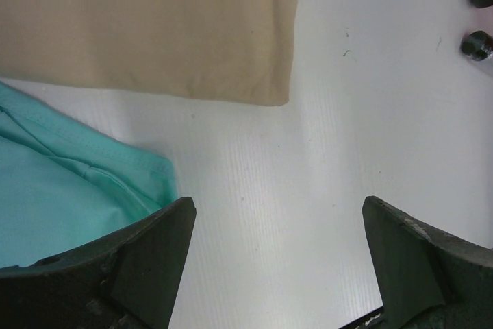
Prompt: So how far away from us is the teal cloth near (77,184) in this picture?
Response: The depth is 7.9 inches.

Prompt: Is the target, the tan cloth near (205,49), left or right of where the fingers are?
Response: Confirmed: left.

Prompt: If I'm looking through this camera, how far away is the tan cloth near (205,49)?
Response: The camera is 8.9 inches from the tan cloth near (205,49).

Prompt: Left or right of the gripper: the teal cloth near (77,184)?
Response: Left, no doubt.

